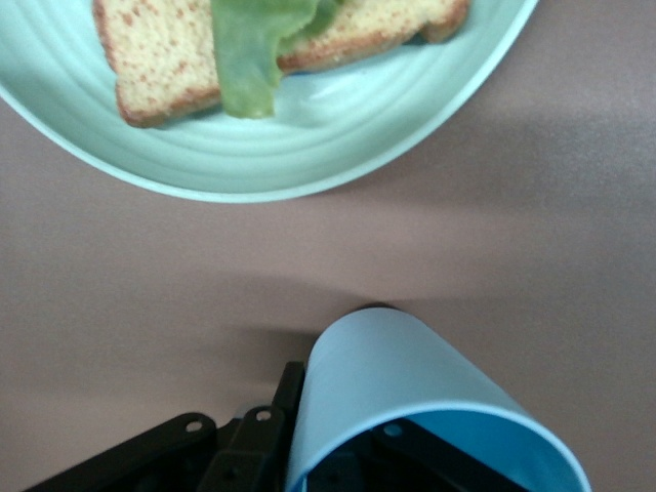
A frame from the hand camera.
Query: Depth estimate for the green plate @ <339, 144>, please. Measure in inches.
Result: 5.5 inches
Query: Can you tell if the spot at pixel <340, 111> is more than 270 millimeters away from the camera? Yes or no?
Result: no
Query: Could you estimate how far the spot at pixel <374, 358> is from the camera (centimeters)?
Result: 11.9 centimeters
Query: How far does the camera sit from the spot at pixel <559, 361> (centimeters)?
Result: 17.1 centimeters
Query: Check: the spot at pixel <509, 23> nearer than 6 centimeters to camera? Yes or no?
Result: no
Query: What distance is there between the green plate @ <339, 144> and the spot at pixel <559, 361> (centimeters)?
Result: 13.2 centimeters
